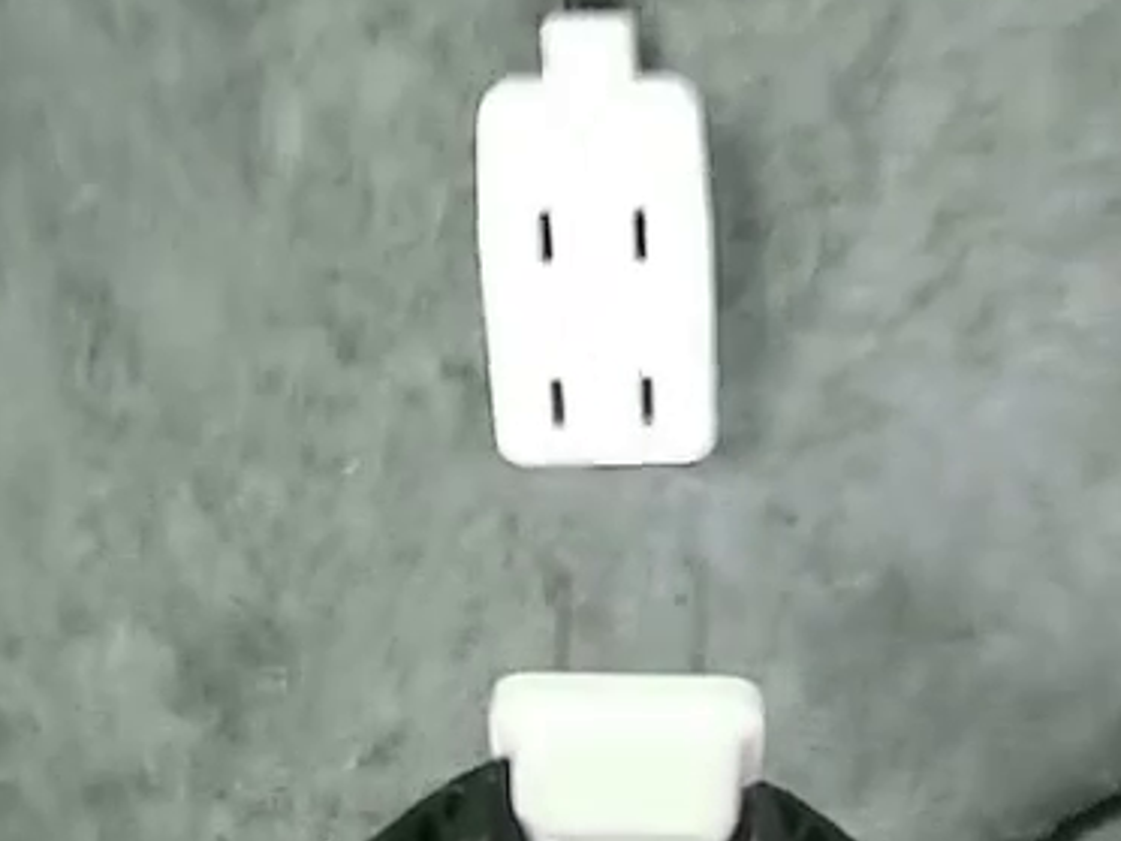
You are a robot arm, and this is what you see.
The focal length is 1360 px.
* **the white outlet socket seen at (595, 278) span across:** 3 centimeters
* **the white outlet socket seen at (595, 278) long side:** 6 centimeters
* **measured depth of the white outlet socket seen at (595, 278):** 17 centimeters
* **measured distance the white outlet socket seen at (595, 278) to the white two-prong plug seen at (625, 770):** 7 centimeters
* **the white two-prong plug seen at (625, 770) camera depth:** 12 centimeters
